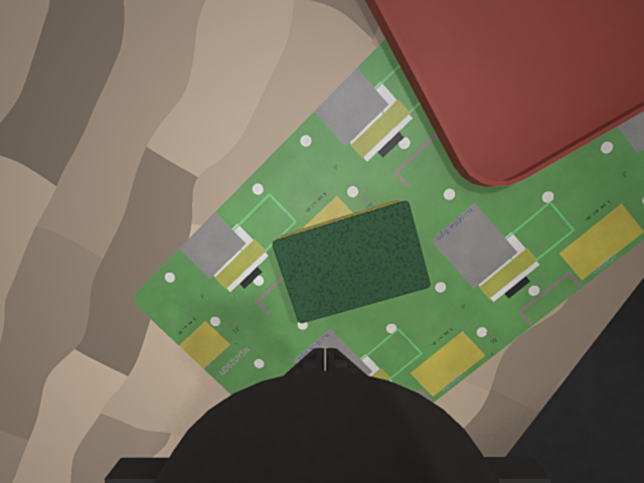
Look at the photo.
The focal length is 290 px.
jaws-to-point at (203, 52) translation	9.2 cm left, 17.3 cm up, 12.8 cm forward
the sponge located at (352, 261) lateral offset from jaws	2.0 cm right
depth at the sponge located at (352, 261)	20.5 cm
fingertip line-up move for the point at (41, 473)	27.9 cm left, 20.6 cm down
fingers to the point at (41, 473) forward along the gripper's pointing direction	12.9 cm
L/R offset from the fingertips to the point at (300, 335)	2.1 cm left
